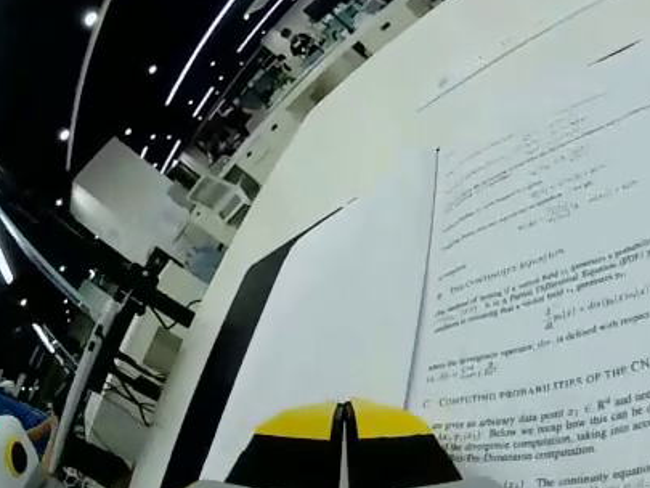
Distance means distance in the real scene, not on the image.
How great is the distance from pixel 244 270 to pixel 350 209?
0.719 ft

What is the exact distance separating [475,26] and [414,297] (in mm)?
402

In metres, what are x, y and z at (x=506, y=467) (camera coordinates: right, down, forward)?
(0.050, 0.062, 0.070)

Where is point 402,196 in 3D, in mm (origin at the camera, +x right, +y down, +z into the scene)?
(51, -31, 218)

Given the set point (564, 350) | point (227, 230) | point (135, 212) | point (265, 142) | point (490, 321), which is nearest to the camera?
point (564, 350)

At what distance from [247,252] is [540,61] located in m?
0.43

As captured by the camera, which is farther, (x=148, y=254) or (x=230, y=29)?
(x=230, y=29)

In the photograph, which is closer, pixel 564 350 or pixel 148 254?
pixel 564 350

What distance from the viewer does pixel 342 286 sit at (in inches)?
8.30

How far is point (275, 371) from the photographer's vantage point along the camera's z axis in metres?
0.21

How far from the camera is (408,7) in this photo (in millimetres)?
1697

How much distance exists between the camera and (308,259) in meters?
0.28

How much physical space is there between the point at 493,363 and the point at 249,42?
6.01m

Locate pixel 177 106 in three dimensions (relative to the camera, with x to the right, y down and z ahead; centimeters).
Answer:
(-242.2, -225.6, 486.4)

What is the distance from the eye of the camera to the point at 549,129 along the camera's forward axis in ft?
0.45

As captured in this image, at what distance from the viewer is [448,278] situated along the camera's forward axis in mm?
139

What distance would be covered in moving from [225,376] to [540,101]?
0.32m

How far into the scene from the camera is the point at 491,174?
0.15m

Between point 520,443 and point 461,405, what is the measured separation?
0.03 m

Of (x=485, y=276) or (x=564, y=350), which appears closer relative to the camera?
(x=564, y=350)

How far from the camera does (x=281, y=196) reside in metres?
0.54

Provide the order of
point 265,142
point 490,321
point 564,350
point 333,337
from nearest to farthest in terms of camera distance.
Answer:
point 564,350 → point 490,321 → point 333,337 → point 265,142

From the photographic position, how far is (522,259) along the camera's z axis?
11.2cm
